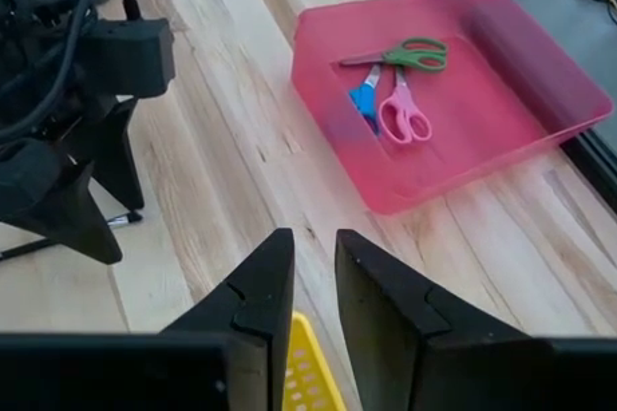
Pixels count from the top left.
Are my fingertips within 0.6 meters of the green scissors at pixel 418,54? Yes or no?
Yes.
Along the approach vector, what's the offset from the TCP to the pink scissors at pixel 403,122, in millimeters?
Still 303 millimeters.
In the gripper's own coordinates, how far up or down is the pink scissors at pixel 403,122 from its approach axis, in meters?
Shift 0.044 meters down.
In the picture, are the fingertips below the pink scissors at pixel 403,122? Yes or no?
Yes.
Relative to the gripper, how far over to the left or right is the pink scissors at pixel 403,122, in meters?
Should be 0.110 meters right.
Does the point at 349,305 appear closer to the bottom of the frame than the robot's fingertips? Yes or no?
Yes.
